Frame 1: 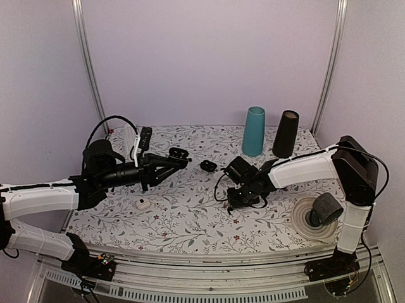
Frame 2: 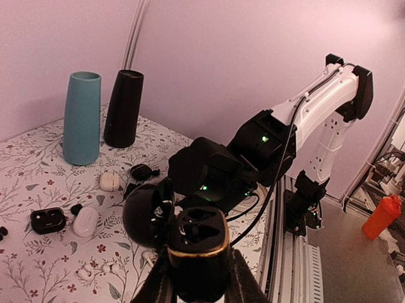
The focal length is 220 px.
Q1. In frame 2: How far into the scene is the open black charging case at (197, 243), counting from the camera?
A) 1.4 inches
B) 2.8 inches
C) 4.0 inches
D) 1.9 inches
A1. B) 2.8 inches

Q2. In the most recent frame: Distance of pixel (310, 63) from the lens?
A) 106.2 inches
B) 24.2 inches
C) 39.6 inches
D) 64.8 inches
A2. B) 24.2 inches

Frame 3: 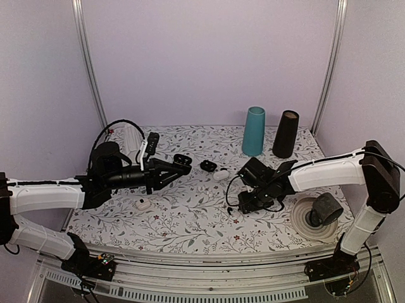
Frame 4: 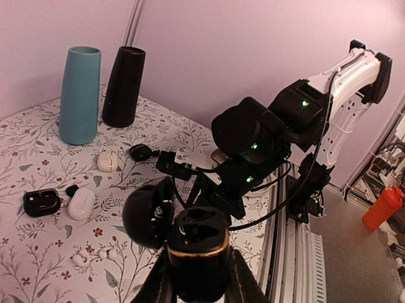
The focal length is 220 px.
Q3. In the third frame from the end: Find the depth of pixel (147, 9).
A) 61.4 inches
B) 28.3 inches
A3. B) 28.3 inches

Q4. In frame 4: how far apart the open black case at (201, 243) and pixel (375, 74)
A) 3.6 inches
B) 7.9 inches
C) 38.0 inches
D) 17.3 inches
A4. D) 17.3 inches

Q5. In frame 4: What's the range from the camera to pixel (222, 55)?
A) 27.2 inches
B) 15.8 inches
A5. A) 27.2 inches

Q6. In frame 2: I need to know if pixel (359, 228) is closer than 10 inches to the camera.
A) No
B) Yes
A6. A) No

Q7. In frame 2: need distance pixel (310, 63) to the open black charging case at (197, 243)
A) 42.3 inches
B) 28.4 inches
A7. B) 28.4 inches

